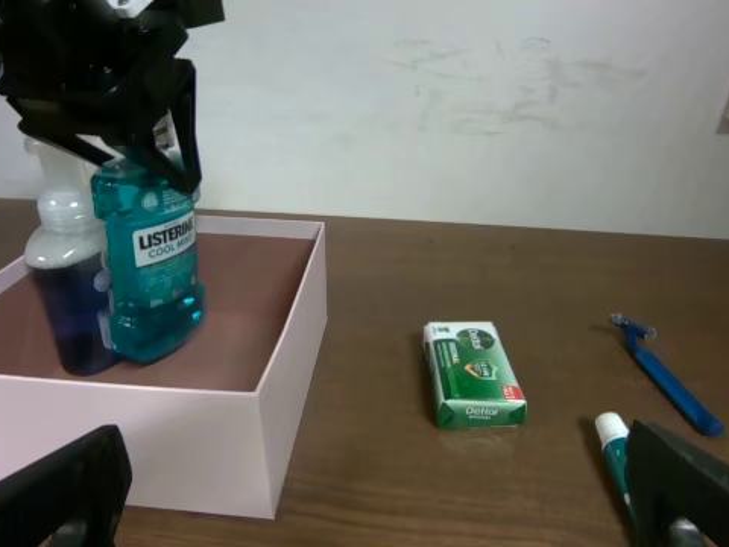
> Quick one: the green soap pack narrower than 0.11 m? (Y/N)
Y
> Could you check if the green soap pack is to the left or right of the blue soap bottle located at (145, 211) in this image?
right
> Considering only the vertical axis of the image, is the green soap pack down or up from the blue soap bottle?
down
